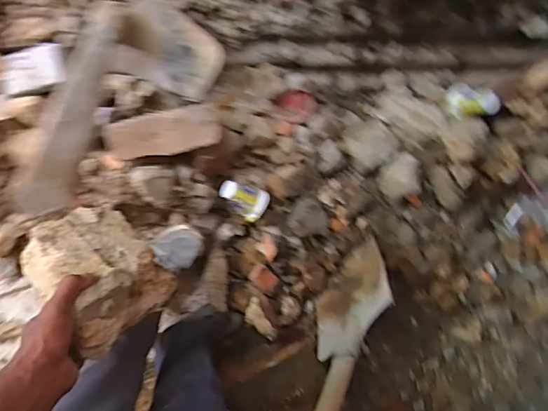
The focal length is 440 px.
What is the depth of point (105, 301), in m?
0.51
